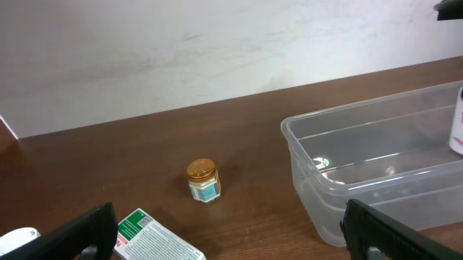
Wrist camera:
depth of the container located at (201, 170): 12.4 inches
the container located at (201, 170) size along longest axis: 2.4 inches
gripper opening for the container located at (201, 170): 1.6 inches
